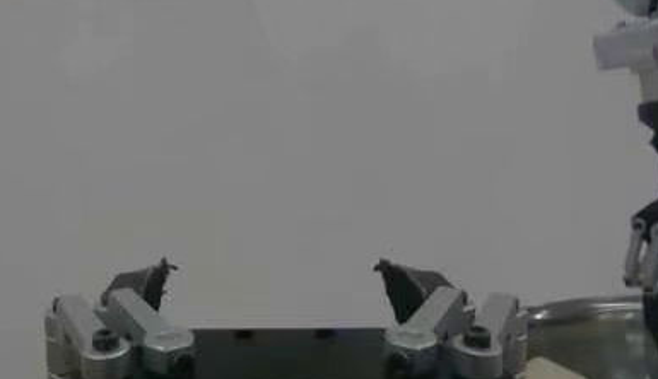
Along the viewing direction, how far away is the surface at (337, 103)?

634 mm

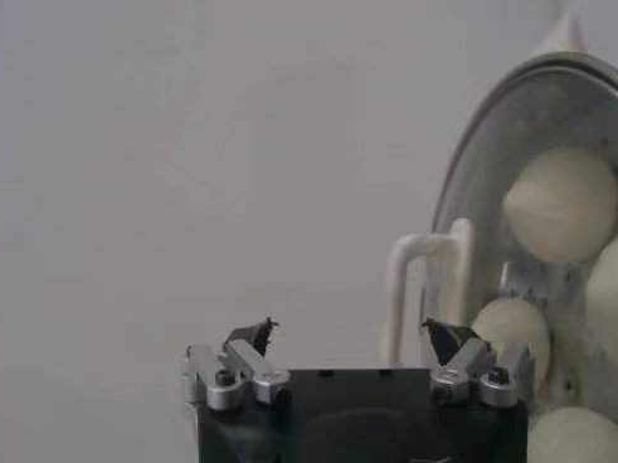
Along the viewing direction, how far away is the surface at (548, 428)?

226 mm

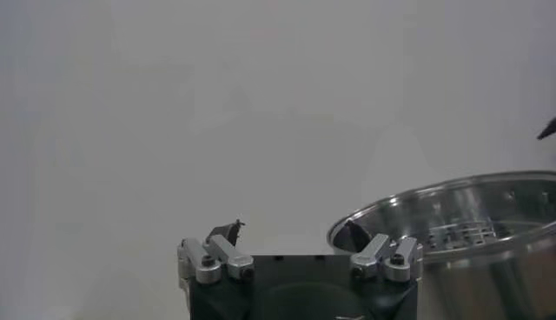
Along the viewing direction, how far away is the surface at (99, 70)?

587 mm

